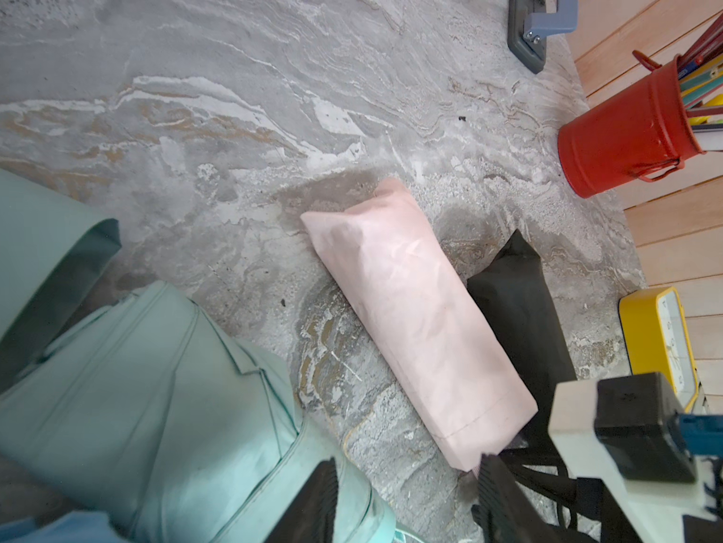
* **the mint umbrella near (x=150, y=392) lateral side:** left
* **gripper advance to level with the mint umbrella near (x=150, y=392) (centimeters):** 1.9
